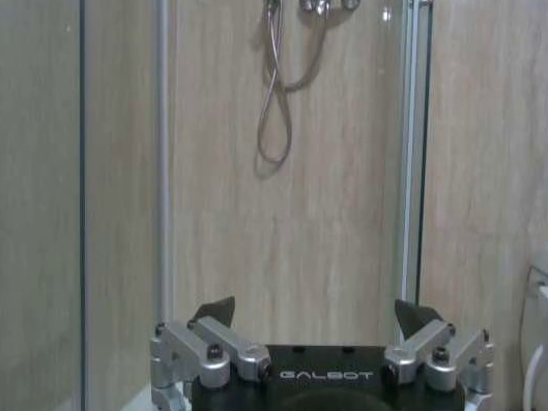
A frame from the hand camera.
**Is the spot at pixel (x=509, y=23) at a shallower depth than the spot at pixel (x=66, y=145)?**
Nope.

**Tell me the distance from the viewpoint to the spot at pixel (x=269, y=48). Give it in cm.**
121.5

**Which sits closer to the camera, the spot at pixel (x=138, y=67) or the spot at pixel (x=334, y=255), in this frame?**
spot at pixel (x=138, y=67)

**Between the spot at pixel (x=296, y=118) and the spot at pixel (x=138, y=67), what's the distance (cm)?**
78.7

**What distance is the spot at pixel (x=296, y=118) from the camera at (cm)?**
119.8

